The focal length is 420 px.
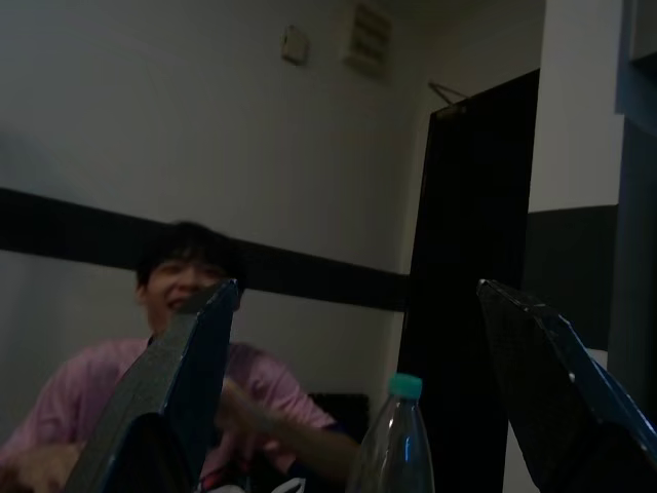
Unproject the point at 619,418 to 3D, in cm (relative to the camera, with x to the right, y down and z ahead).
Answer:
(4.5, 2.7, 6.5)

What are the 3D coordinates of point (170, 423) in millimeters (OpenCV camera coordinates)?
(-26, 29, 67)

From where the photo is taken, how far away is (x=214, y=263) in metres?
0.793

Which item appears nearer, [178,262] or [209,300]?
[209,300]

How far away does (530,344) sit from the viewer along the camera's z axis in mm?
85

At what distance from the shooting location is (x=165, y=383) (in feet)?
0.226

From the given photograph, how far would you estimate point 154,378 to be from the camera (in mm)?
71

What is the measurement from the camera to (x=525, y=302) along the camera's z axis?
0.289 ft

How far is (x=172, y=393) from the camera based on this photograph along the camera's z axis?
0.068 m

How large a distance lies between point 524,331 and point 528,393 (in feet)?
0.041

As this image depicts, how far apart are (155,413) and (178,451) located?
10 millimetres

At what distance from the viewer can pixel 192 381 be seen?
0.249 feet

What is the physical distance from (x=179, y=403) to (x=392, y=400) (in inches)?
12.19

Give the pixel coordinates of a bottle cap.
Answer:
(404, 386)

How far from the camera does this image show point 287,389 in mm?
866

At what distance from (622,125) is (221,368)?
108.5 centimetres

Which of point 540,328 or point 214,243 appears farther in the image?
point 214,243

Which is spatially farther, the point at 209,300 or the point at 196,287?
the point at 196,287
